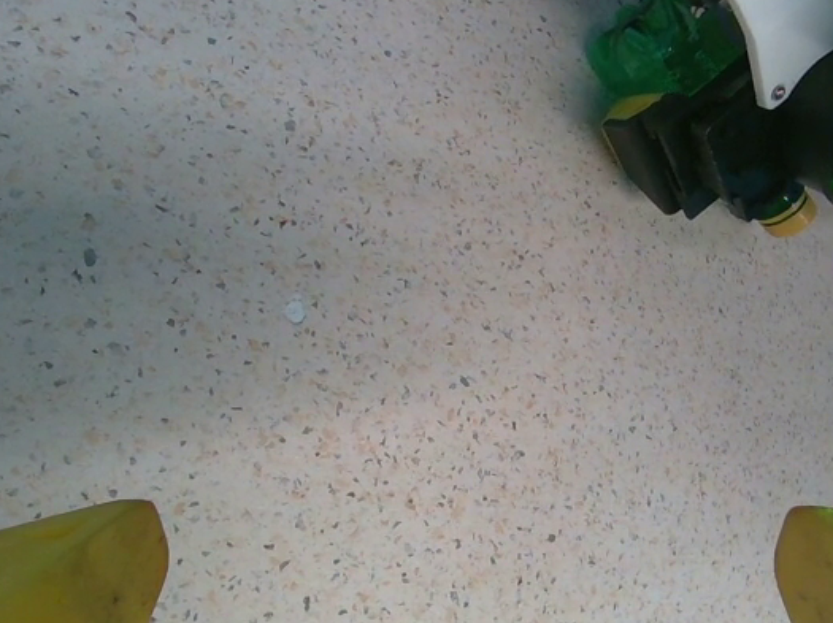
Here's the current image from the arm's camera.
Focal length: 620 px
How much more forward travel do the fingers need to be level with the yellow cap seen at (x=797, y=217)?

27.6 centimetres from the fingertips.

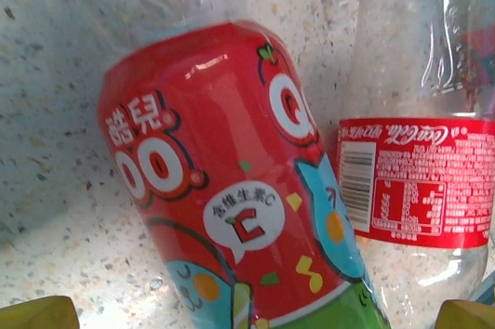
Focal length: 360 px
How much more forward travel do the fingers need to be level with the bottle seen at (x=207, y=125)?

1.4 centimetres from the fingertips.

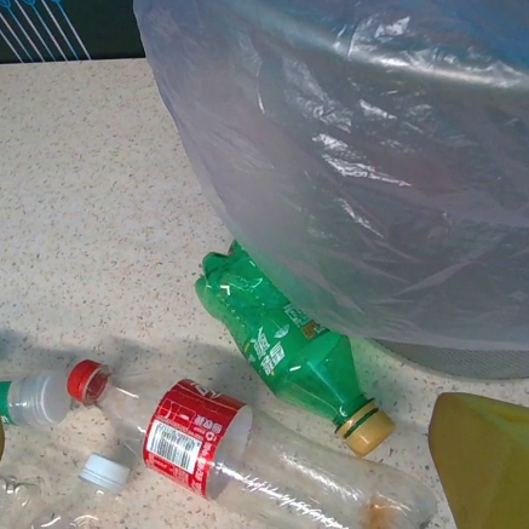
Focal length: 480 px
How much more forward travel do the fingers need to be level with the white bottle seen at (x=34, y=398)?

18.5 centimetres from the fingertips.

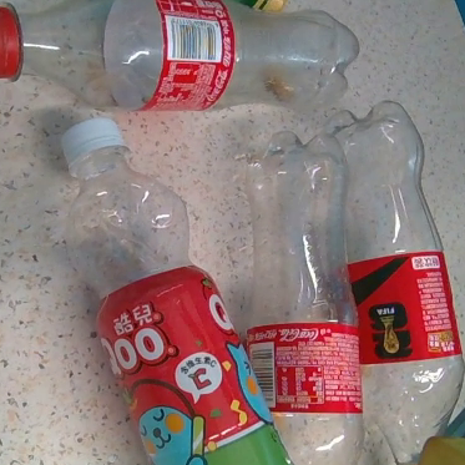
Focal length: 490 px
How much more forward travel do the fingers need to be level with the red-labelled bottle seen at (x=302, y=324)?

14.8 centimetres from the fingertips.

